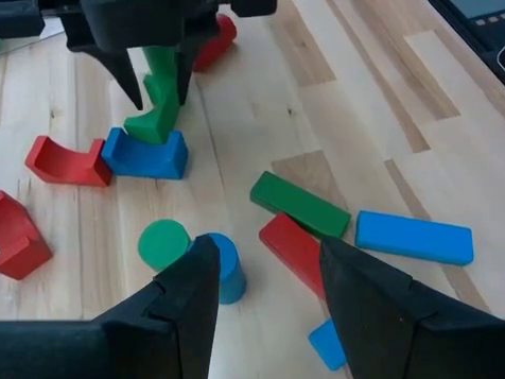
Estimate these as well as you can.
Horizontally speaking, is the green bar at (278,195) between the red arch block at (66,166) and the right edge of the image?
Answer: Yes
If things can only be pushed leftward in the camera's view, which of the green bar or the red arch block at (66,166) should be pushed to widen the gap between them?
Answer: The red arch block
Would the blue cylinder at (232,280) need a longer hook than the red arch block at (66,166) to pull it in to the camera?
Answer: No
